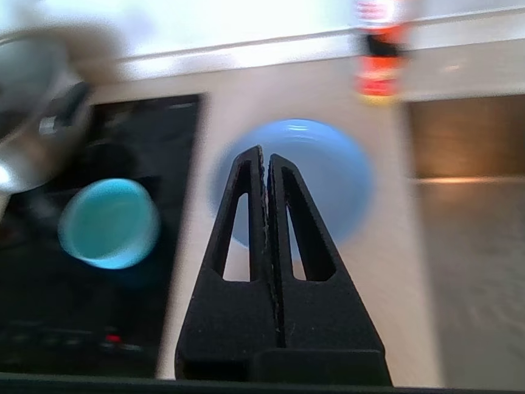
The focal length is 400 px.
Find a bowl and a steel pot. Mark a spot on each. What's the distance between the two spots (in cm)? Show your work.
Bowl: pixel (109, 223), depth ≈ 54.4 cm
Steel pot: pixel (3, 120), depth ≈ 57.4 cm
Difference in the image plane ≈ 22.0 cm
Depth difference = 57.4 - 54.4 = 3.0 cm
Total distance = sqrt(difference in the image plane^2 + depth difference^2) = sqrt(22.0^2 + 3.0^2) = 22.2 cm
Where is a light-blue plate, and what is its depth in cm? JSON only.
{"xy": [325, 162], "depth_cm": 52.9}
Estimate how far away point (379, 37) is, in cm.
47.5
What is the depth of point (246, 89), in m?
0.647
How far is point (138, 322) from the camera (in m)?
0.477
